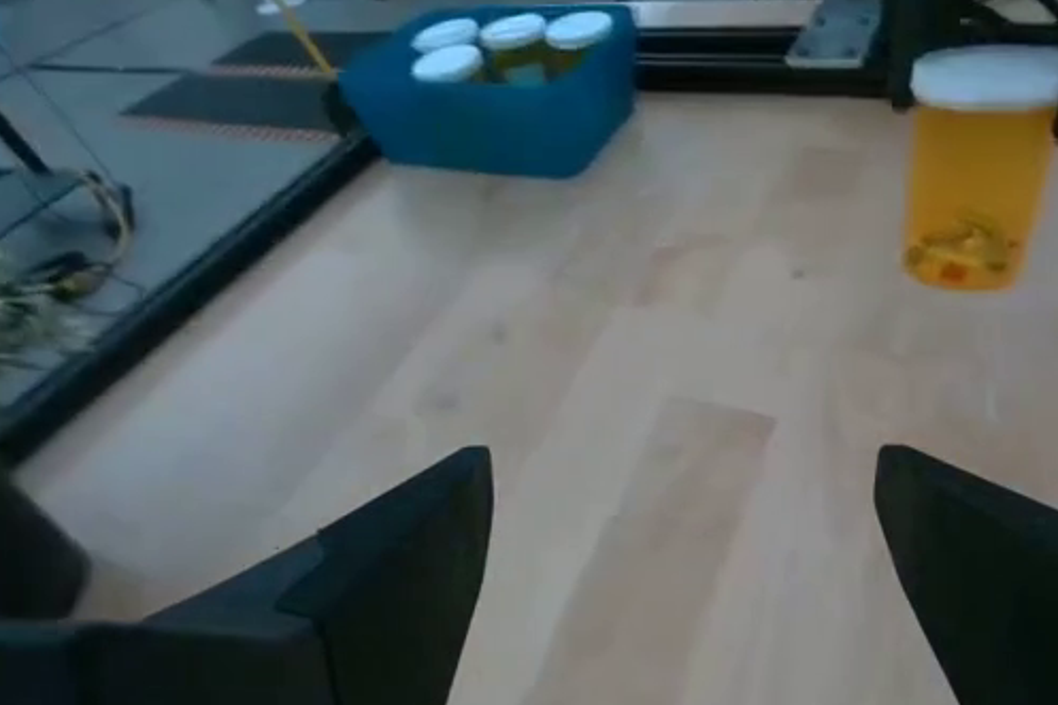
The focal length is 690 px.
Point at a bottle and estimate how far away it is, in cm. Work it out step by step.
Position in the image: (514, 35)
Opposite edges: (488, 55), (545, 47)
Span in the image = √((545 − 488)² + (55 − 47)²) = 58 px
Actual span ≈ 3.9 cm
Depth = focal length × actual span ÷ span in the image = 690 × 3.9 ÷ 58 = 46.4 cm
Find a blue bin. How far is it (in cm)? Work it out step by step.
Position in the image: (484, 128)
Opposite edges: (341, 91), (633, 91)
Span in the image = 633 − 341 = 292 px
Actual span ≈ 20.0 cm
Depth = focal length × actual span ÷ span in the image = 690 × 20.0 ÷ 292 = 47.3 cm
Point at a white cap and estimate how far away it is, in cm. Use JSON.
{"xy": [986, 77], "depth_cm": 18.8}
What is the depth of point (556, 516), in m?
0.269
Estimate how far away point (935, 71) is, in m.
0.195
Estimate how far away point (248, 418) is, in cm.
33.9
